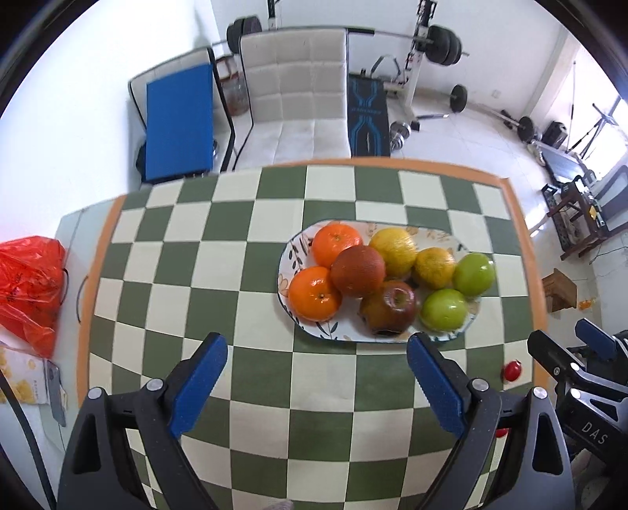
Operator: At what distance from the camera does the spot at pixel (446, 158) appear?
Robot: Roughly 137.3 centimetres.
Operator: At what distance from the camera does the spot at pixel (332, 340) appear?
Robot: Roughly 29.9 centimetres.
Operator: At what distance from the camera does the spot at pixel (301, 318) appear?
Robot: Roughly 28.4 centimetres.
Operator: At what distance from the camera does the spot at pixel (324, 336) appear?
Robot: Roughly 27.4 centimetres.
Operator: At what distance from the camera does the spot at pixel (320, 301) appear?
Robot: Roughly 25.9 centimetres.
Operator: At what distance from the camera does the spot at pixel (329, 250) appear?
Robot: Roughly 28.1 centimetres.
